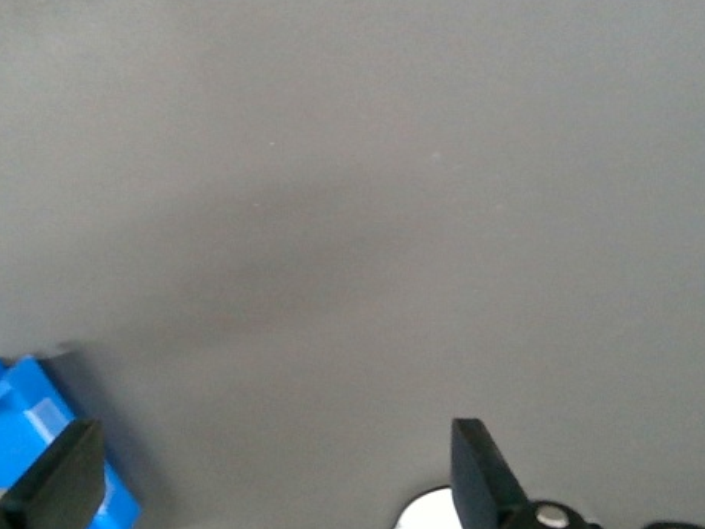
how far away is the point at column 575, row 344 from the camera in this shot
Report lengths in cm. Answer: approximately 69.2 centimeters
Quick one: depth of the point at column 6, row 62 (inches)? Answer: approximately 21.1 inches
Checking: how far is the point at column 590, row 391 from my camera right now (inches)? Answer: approximately 28.3 inches
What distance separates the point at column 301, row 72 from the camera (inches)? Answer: approximately 21.8 inches
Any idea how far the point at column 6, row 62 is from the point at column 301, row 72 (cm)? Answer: approximately 28.6 centimeters
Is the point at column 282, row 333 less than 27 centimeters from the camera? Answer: nope
